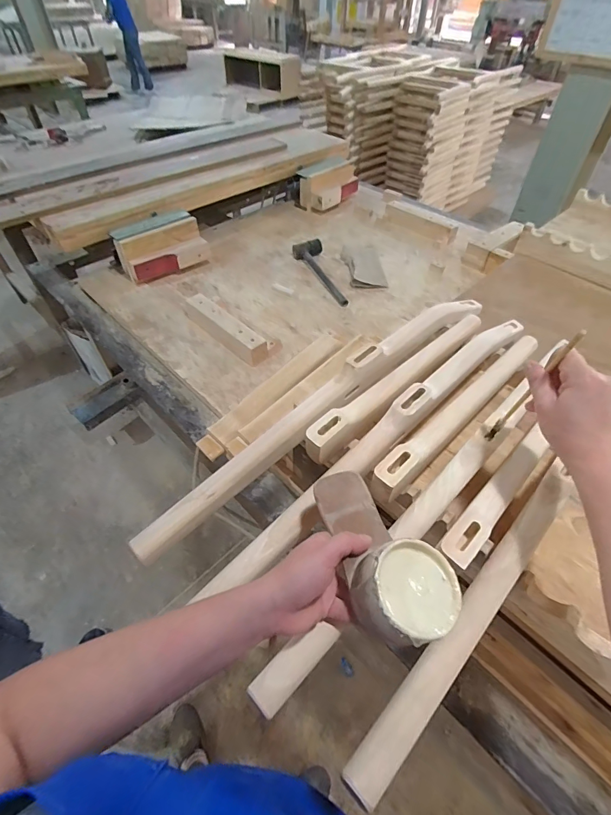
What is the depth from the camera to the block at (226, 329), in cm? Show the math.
Edge pixels: (185, 299), (266, 358)
Physical size across the line of sight ≈ 26.2 cm
Size in pixels = √((266 − 185)² + (358 − 299)²) = 100 px
Focal length ≈ 390 px
Depth = focal length × physical size ÷ size in pixels = 390 × 26.2 ÷ 100 = 102.2 cm
